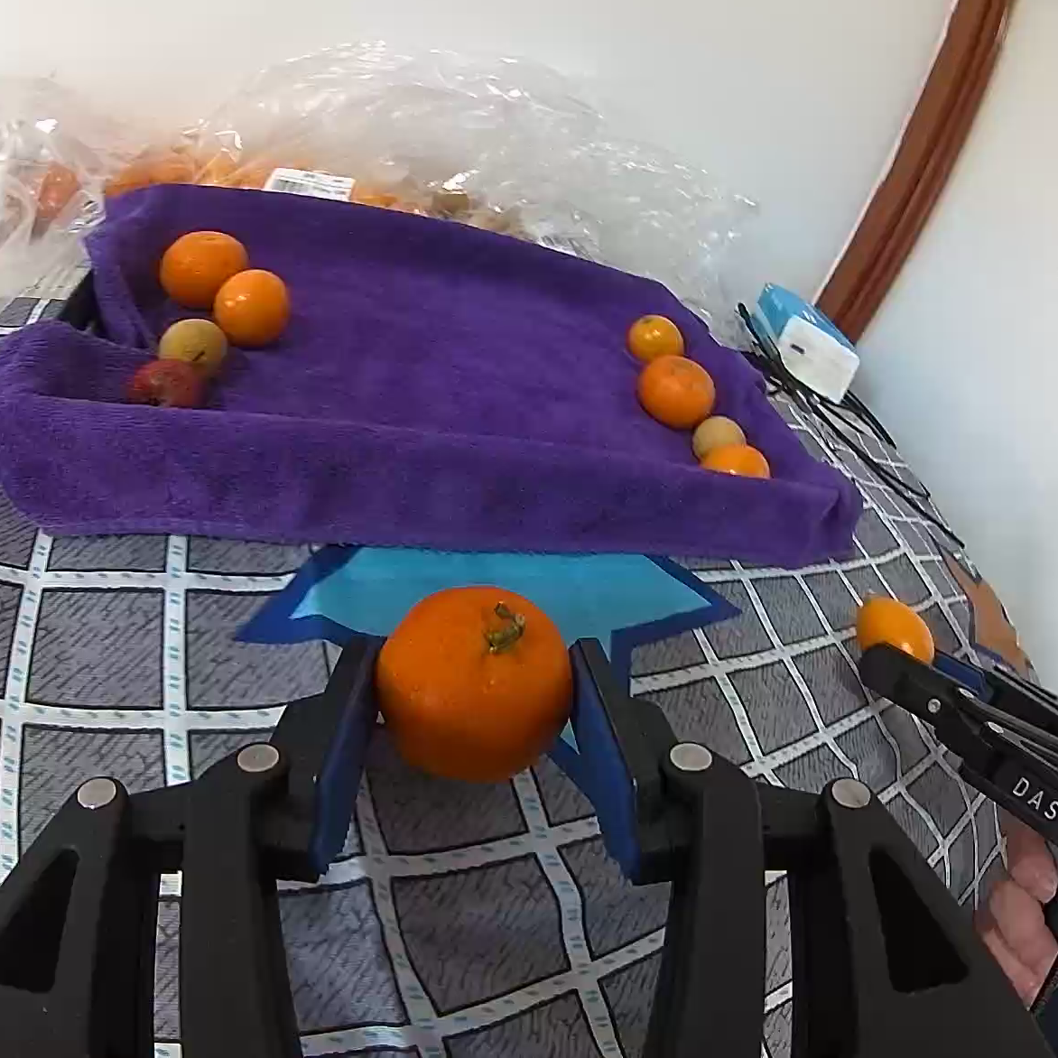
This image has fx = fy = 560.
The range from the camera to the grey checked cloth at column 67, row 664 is 10.5 cm.
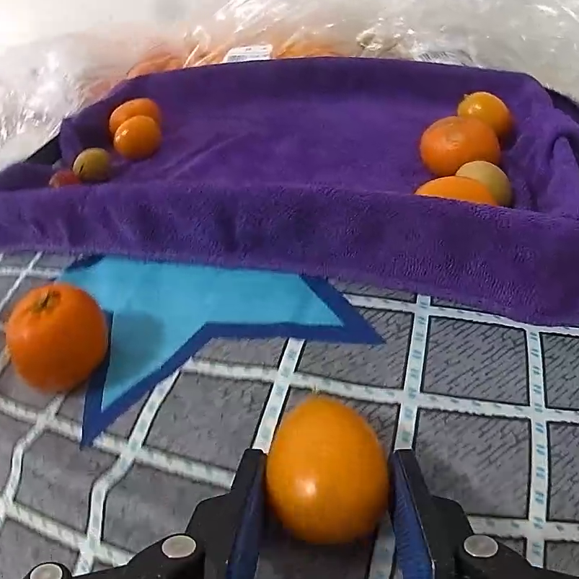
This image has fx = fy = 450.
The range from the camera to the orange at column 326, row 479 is 10.0 cm.
